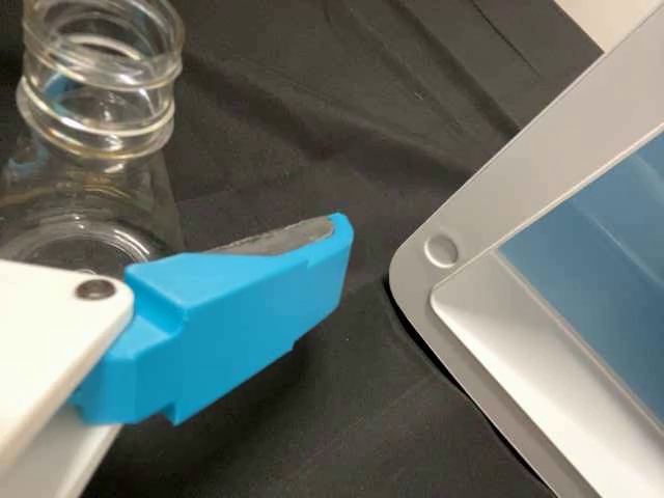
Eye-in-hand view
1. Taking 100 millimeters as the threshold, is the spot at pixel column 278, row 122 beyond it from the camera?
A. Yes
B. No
A. Yes
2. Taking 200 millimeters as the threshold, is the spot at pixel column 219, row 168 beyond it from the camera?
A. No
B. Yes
B. Yes
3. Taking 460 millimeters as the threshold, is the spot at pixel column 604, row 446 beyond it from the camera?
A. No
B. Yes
A. No
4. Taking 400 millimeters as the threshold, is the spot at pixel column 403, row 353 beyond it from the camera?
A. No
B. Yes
A. No
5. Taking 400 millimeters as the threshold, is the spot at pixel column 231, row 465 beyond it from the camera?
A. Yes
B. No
B. No
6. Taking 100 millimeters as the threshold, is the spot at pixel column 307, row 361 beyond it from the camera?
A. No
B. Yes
B. Yes
